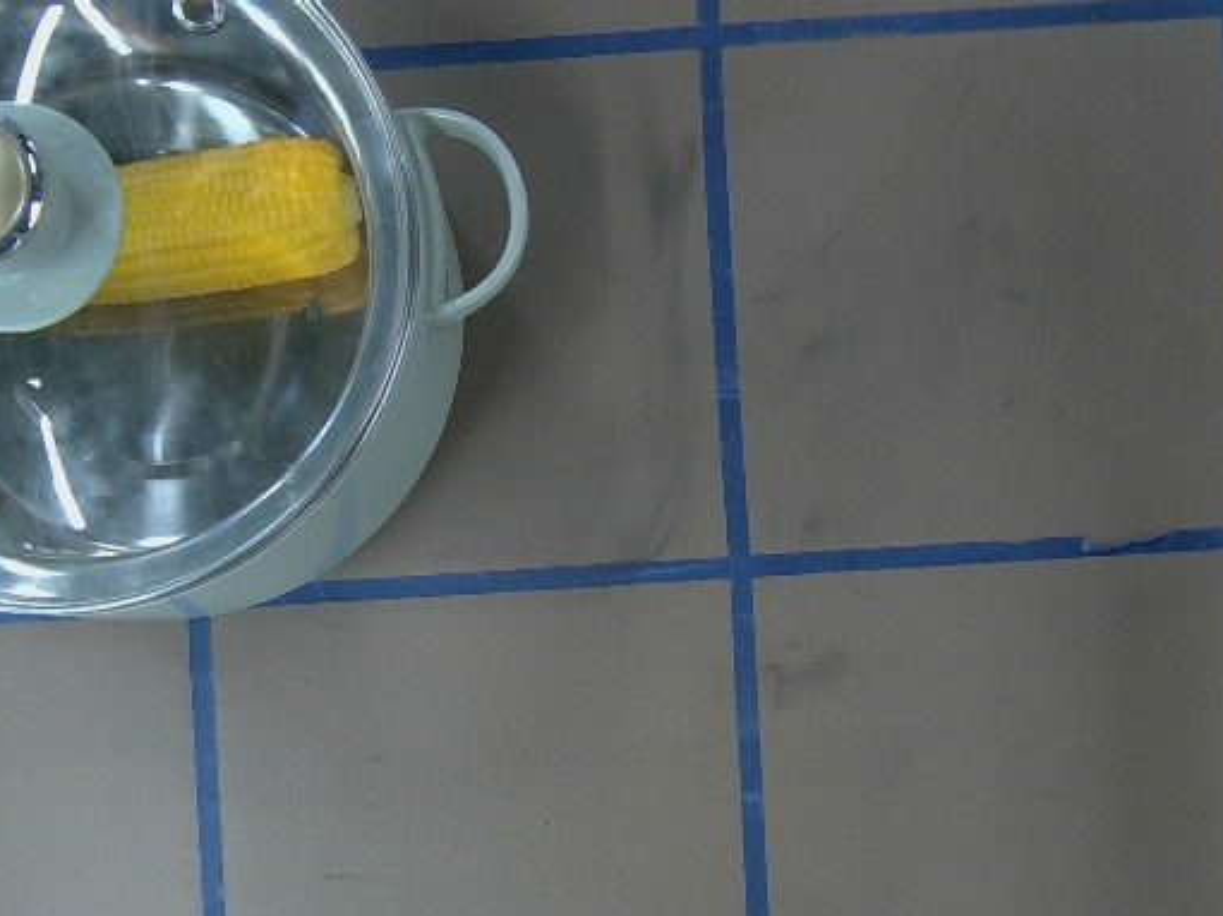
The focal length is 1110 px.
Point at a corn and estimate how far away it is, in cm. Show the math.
Location: (236, 217)
Endpoints: (210, 152), (232, 289)
Apparent size = √((232 − 210)² + (289 − 152)²) = 139 px
True size ≈ 4.9 cm
Distance from the camera = focal length × true size / apparent size = 1110 × 4.9 / 139 = 39.1 cm
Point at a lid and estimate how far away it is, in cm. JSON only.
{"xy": [92, 461], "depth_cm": 44.4}
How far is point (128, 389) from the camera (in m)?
0.451
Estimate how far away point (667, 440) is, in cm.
49.4
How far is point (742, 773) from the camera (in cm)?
49.5
